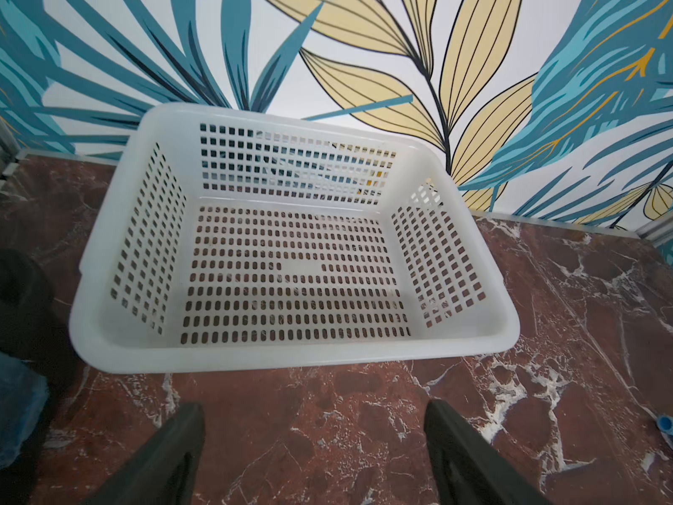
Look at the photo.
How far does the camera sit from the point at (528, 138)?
Maybe 46.4 centimeters.
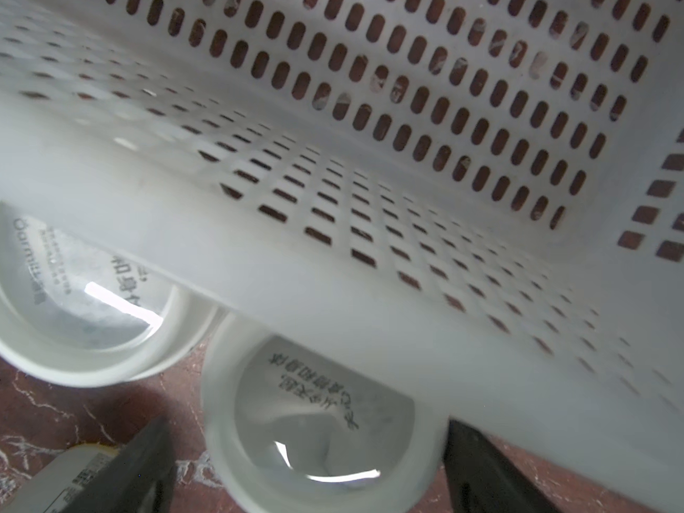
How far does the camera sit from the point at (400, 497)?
Maybe 9.6 centimeters.
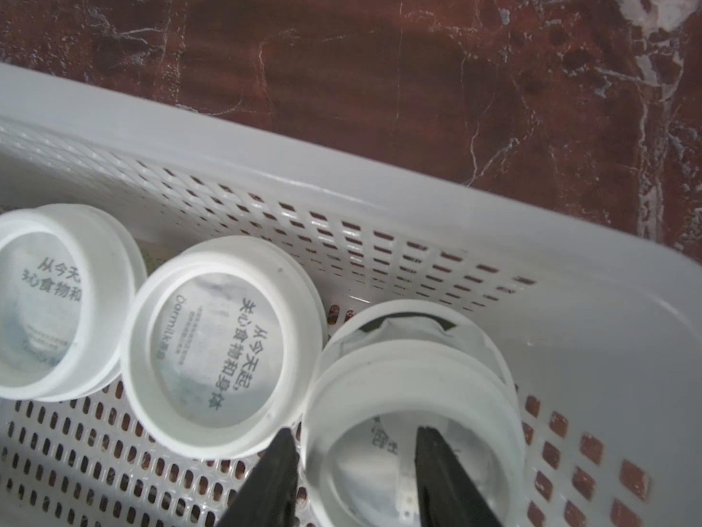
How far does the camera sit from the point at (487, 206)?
Maybe 7.8 centimeters.
